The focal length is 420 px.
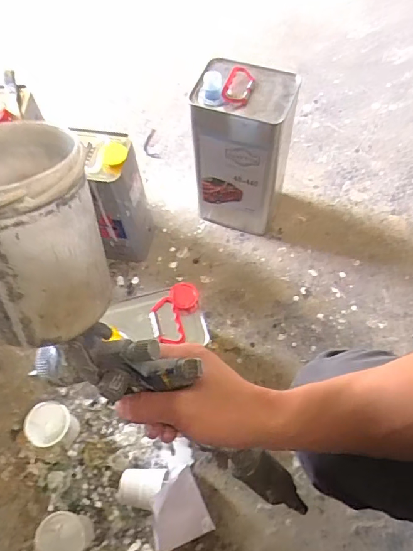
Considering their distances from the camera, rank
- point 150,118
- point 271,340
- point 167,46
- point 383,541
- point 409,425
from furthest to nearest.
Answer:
point 150,118, point 167,46, point 271,340, point 383,541, point 409,425

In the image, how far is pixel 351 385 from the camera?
0.336 meters

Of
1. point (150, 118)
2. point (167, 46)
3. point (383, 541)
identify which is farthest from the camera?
point (150, 118)

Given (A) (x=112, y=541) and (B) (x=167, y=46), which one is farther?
(B) (x=167, y=46)

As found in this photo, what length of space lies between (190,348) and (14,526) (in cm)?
56.4

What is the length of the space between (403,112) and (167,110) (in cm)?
58.7

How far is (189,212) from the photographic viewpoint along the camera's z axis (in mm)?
956

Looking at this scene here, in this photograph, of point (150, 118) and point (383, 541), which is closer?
point (383, 541)

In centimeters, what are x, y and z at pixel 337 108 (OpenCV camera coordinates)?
(32.7, -41.6, 106.0)

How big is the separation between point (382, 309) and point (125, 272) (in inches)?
20.48

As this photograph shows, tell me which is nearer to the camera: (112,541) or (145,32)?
(112,541)

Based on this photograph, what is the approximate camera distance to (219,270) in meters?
0.876

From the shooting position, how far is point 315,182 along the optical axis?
96.6cm

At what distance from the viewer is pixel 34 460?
2.357ft

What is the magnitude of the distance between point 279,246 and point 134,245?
305mm

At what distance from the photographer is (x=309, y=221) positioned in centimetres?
91.8

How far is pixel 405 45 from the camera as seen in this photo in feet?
3.747

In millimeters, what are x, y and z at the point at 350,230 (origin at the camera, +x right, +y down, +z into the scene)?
(308, -97, 907)

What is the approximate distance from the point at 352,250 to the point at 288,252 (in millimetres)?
135

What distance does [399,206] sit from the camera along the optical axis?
92.2cm

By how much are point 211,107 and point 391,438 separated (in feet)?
1.757

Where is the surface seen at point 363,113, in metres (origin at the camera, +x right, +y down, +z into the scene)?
(0.388, -0.399, 1.049)

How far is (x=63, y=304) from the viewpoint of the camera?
0.259 m
